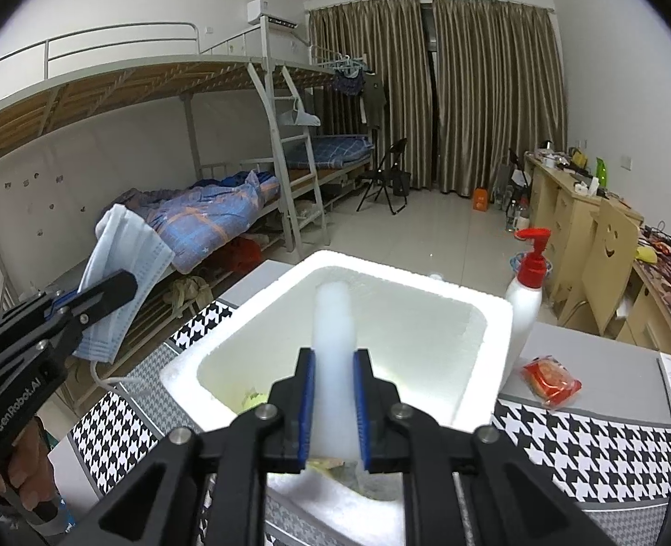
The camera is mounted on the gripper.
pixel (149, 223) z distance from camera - 1.3m
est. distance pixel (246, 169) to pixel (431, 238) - 1.8m
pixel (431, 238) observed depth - 2.3m
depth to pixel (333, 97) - 3.4m
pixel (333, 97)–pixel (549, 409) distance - 4.1m
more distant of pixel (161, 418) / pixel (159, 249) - pixel (161, 418)
